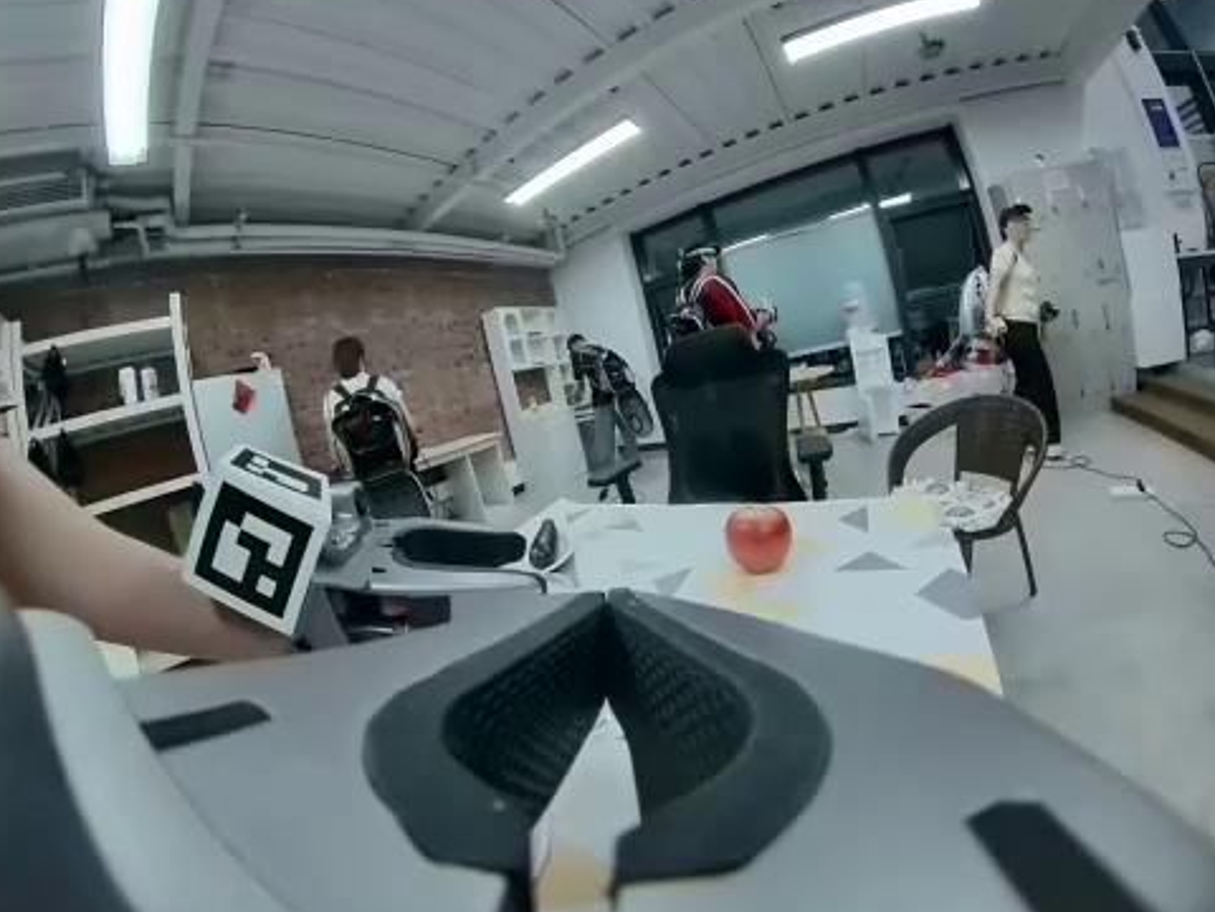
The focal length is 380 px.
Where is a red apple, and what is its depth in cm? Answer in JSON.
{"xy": [760, 535], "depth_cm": 40.0}
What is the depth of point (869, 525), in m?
0.43
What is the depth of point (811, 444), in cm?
88.5
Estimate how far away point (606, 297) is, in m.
4.33
